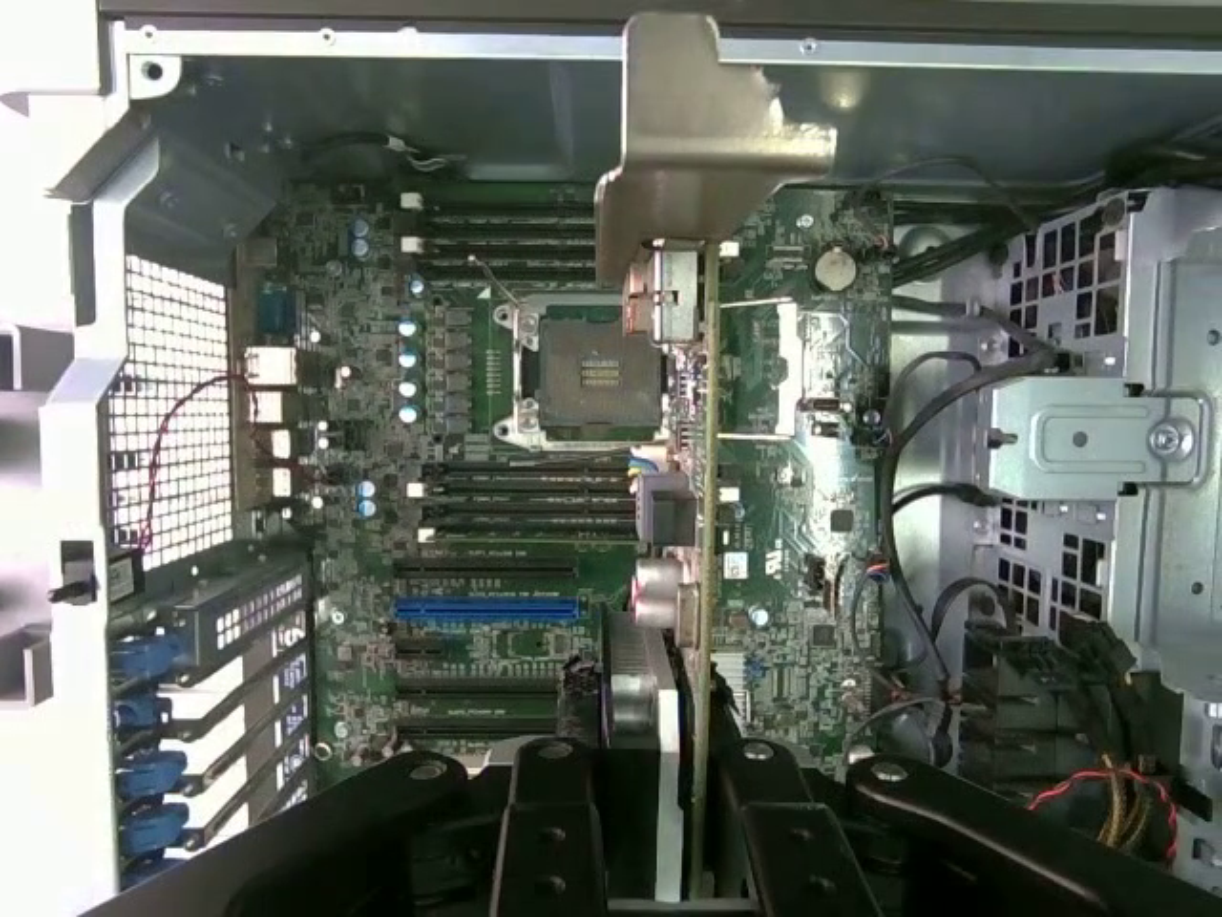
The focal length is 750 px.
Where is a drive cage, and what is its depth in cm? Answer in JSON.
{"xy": [1108, 440], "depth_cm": 29.1}
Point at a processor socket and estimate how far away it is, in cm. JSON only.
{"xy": [577, 365], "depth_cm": 36.4}
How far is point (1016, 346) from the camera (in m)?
0.368
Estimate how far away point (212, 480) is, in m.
0.314
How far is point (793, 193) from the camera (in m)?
0.361
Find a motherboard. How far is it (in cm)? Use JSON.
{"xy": [480, 383], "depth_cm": 36.5}
